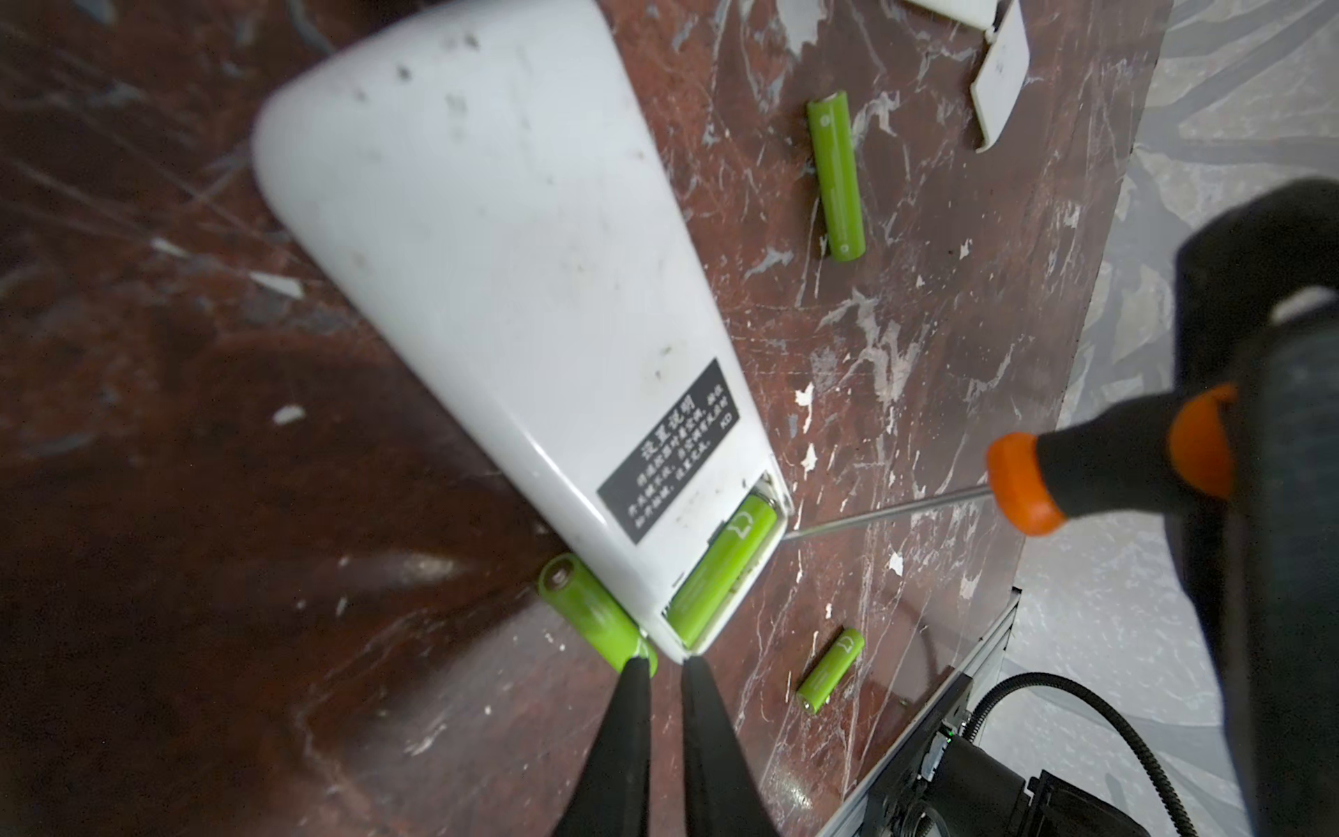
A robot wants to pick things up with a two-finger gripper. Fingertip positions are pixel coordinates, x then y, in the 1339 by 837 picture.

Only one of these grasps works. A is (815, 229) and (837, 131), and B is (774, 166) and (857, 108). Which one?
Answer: B

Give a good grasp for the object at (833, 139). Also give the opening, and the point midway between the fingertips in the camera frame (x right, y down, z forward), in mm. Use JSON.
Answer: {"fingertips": [[792, 235], [858, 159]], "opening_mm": 39, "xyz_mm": [48, -62, 142]}

